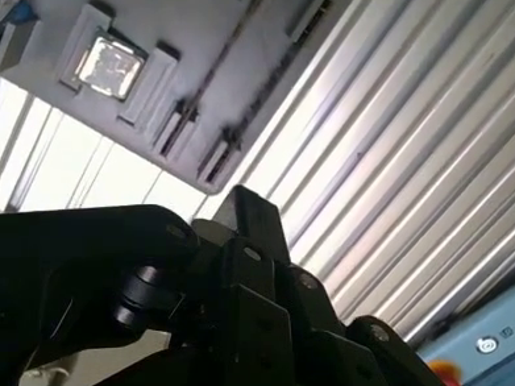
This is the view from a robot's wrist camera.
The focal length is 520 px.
* **the processor chip at (111,67) depth estimate:** 332 mm
* **the processor chip at (111,67) - width:** 34 mm
